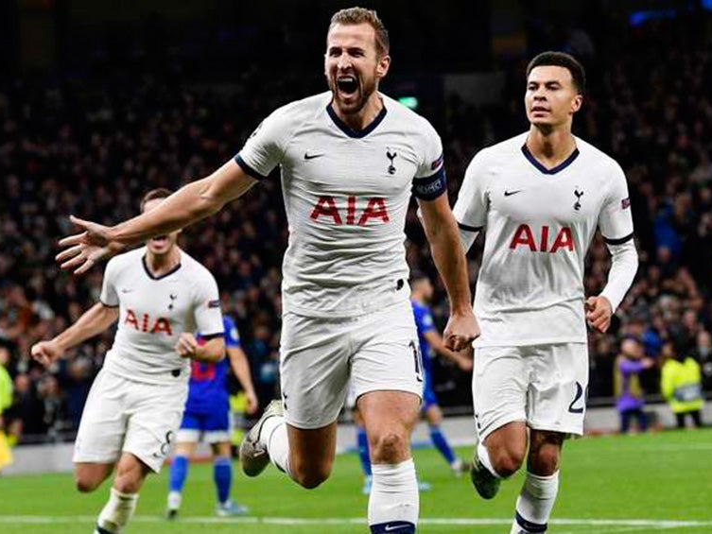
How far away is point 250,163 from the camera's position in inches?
354

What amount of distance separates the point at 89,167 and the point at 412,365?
28.6m

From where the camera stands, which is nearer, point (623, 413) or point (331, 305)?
point (331, 305)

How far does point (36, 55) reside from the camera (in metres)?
43.8

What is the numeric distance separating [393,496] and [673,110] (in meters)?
32.6

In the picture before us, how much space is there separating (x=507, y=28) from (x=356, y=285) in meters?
35.8

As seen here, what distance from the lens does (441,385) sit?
2989cm

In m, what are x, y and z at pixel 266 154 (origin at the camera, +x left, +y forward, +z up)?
(0.44, 9.05, 0.56)

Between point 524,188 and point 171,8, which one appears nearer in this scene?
point 524,188

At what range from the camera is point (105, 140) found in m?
38.3

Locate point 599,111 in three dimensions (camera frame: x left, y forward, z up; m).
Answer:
(-5.45, 40.96, 3.50)

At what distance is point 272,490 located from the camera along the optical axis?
2158 cm

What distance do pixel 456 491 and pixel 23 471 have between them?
1179 cm

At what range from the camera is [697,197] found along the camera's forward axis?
1459 inches

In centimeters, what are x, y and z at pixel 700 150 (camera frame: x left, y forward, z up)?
(-733, 3884, 248)

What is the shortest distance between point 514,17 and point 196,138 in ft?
33.0

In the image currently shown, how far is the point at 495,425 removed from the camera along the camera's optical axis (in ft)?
35.2

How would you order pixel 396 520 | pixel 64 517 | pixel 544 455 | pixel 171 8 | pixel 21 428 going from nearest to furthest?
pixel 396 520, pixel 544 455, pixel 64 517, pixel 21 428, pixel 171 8

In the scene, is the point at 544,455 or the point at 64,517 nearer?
the point at 544,455

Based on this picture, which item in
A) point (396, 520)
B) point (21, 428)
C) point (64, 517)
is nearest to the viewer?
point (396, 520)

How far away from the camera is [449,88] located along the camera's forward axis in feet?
143

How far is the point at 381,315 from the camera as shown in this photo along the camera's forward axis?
944 cm

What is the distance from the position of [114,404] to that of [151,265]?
1.17 metres
